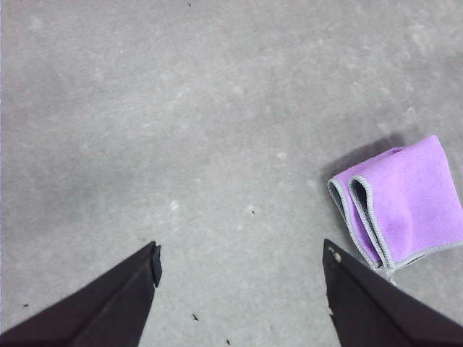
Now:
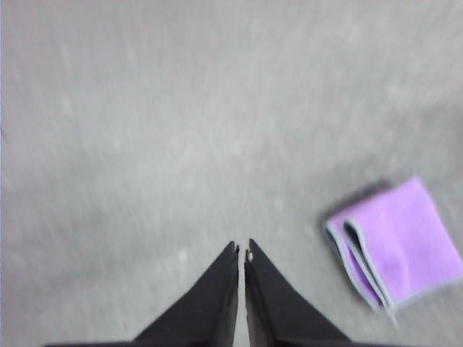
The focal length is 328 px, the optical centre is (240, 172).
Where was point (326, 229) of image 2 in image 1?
[332, 185]
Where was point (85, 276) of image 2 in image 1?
[66, 224]
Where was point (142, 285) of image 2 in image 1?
[129, 237]
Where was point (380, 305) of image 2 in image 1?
[380, 264]
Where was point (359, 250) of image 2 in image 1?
[365, 209]
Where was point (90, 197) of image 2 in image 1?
[68, 136]
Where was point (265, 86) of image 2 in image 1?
[274, 13]
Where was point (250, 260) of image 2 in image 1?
on the gripper
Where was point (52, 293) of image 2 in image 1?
[29, 242]
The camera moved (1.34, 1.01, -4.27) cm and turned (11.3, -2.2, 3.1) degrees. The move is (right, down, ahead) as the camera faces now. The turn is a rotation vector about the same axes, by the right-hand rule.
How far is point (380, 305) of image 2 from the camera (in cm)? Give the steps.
Same point in image 1: (380, 264)
Lens distortion: small
With the camera's turn undone = (380, 264) rotated by (-11.3, 2.2, -3.1) degrees = (414, 332)
Disparity in x = 414 - 380 = 34 px
Pixels from centre = 414 - 240 = 174 px
Depth = (focal length · move right - pixels from centre · move ahead) / disparity = (328 · 1.34 - 174 · (-4.27)) / 34 = (439.52 - (-742.98)) / 34 = 1182.5 / 34 = 34.8 cm
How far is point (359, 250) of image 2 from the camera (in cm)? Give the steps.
Same point in image 1: (365, 209)
Lens distortion: small
With the camera's turn undone = (365, 209) rotated by (-11.3, 2.2, -3.1) degrees = (389, 270)
Disparity in x = 389 - 359 = 30 px
Pixels from centre = 389 - 240 = 149 px
Depth = (focal length · move right - pixels from centre · move ahead) / disparity = (328 · 1.34 - 149 · (-4.27)) / 30 = (439.52 - (-636.23)) / 30 = 1075.75 / 30 = 35.9 cm
